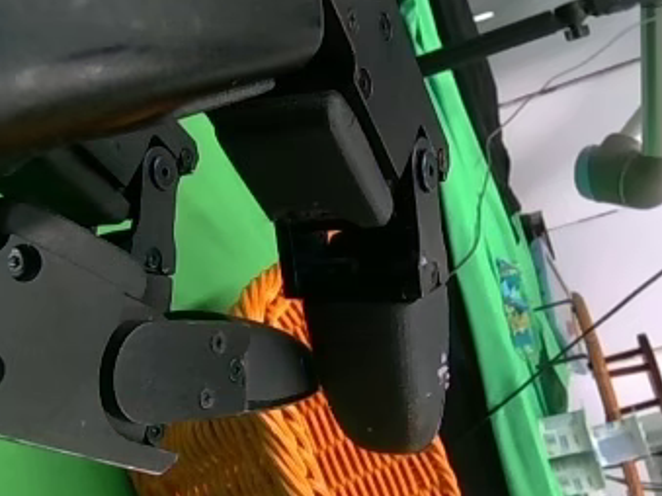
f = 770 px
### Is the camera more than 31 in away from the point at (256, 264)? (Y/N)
N

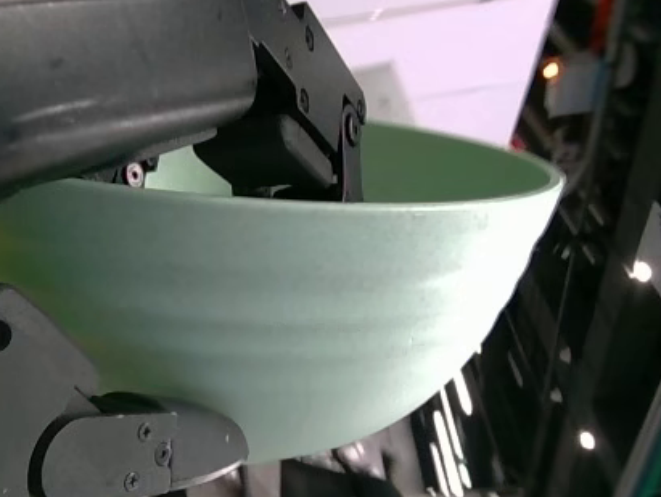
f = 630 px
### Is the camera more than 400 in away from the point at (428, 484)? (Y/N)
N

